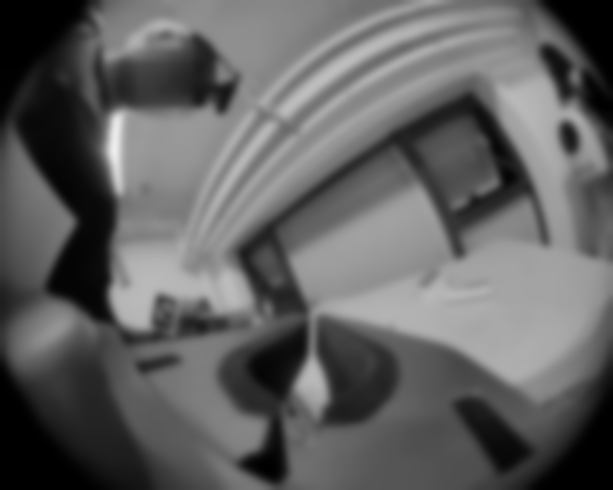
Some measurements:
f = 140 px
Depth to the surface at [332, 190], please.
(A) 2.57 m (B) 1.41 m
B
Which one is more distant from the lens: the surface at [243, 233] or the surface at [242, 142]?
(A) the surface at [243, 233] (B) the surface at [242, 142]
A
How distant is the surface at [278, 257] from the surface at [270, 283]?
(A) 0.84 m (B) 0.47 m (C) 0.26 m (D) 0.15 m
A
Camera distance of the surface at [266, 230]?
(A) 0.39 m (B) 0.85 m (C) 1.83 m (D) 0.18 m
C
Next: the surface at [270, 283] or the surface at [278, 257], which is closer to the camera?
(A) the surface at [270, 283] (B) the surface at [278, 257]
B
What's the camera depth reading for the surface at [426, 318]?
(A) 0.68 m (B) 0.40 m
B
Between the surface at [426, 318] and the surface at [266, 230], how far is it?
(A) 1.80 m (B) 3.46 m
A
